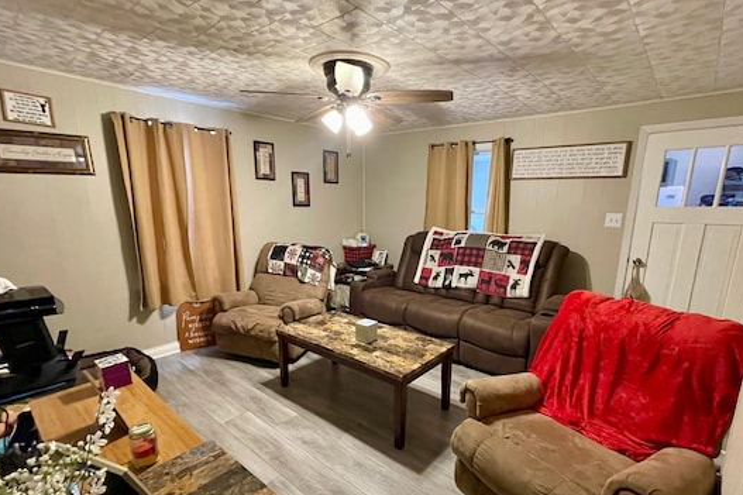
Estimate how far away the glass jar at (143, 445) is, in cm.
125.6
